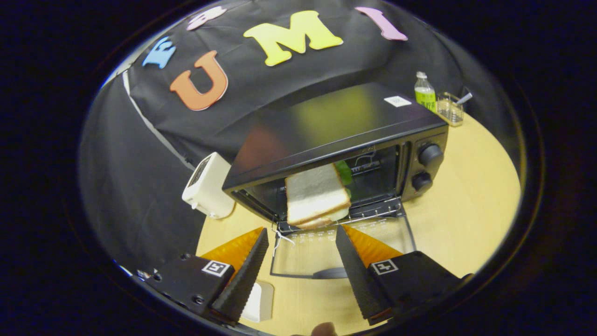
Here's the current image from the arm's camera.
Between point column 290, row 86 and point column 382, row 215, the one more in the foreground is point column 382, row 215.
In this photo, of point column 284, row 219 and point column 233, row 265, the one closer to the camera is point column 233, row 265.
Comparing how far point column 338, row 103 and point column 257, row 105 are from the camera, the farther is point column 257, row 105.
Point column 362, row 69 has a depth from the camera of 18 inches.
